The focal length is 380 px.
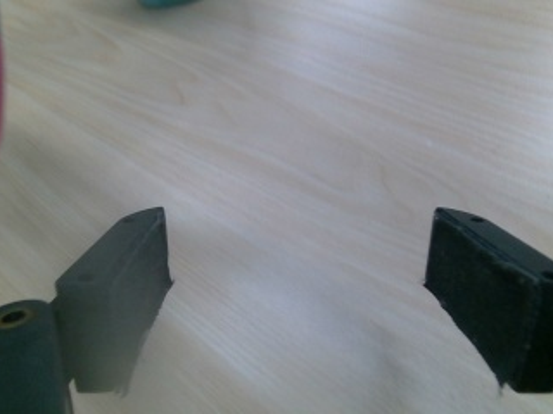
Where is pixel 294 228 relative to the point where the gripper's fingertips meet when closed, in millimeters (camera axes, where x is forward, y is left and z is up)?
(57, -3, -3)

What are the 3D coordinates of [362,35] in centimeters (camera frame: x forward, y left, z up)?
(24.7, -5.6, 11.3)

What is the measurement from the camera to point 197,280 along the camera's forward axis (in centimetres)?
16.0

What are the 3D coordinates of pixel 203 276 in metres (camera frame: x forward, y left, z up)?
(0.161, 0.032, -0.030)

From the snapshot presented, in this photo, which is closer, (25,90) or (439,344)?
(439,344)

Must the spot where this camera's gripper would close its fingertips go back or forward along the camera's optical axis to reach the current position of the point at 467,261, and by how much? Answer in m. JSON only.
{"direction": "back", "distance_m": 0.027}

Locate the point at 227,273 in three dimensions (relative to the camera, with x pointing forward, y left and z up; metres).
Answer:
(0.161, 0.021, -0.029)

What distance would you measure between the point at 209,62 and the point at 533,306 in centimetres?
22.7

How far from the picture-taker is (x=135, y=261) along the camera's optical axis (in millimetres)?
78

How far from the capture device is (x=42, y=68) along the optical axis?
26.0 centimetres

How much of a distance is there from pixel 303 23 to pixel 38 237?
21.2 cm

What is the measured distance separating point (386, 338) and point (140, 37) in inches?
10.13

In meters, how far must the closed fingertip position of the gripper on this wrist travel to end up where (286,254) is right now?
0.05

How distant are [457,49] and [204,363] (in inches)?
8.86

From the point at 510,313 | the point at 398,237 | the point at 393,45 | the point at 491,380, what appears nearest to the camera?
the point at 510,313

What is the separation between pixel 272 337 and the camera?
145mm

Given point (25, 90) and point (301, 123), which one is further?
point (25, 90)

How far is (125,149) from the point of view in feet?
0.68

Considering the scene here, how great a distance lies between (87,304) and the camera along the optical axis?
6.5 centimetres

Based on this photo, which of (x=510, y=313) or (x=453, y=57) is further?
(x=453, y=57)

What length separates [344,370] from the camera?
13.6 centimetres

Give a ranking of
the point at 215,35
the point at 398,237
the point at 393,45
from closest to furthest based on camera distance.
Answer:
1. the point at 398,237
2. the point at 393,45
3. the point at 215,35

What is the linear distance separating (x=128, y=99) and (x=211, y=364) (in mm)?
171

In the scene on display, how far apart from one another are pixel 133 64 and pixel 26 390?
0.807 ft

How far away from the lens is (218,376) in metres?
0.14

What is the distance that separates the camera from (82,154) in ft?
0.68

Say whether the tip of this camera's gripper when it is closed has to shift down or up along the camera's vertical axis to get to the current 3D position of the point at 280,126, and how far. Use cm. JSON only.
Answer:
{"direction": "up", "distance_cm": 5.0}
